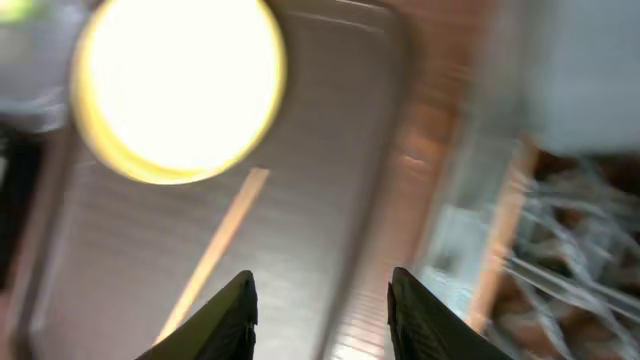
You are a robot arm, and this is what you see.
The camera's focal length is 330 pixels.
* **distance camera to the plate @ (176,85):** 11.5 inches
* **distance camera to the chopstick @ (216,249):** 11.3 inches
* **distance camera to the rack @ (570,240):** 9.1 inches
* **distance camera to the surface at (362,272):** 10.4 inches
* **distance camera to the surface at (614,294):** 8.9 inches
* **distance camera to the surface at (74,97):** 12.1 inches
